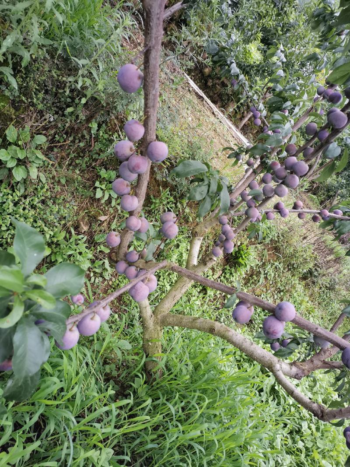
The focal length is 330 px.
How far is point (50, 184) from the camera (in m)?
1.36
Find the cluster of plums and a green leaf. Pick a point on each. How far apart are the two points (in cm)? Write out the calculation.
Cluster of plums: at (224, 238), depth ≈ 106.7 cm
Green leaf: at (29, 348), depth ≈ 39.9 cm
Difference in the image plane ≈ 35.6 cm
Depth difference = 106.7 - 39.9 = 66.8 cm
Distance = sqrt(difference in the image plane^2 + depth difference^2) = sqrt(35.6^2 + 66.8^2) = 75.7 cm
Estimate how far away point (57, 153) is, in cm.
140.5
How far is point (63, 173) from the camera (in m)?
1.41
